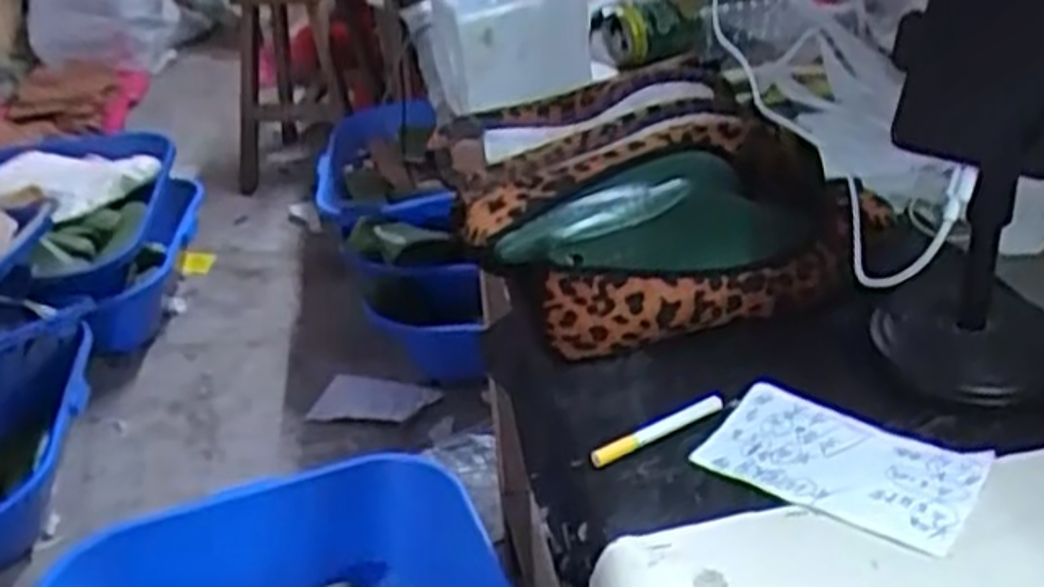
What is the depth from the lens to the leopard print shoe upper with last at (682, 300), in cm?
68.1
